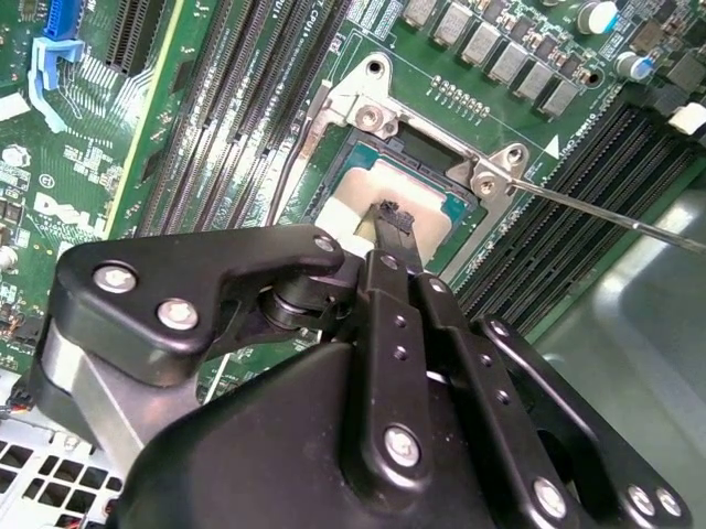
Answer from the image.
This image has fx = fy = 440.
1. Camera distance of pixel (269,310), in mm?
Roughly 111 millimetres
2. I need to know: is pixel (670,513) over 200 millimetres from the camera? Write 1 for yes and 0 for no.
0
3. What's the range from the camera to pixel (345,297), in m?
Roughly 0.114 metres
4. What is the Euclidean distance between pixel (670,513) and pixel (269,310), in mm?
Roughly 93 millimetres
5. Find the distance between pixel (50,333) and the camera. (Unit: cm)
Roughly 7.0 centimetres
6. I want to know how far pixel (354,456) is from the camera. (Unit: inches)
Roughly 2.4 inches
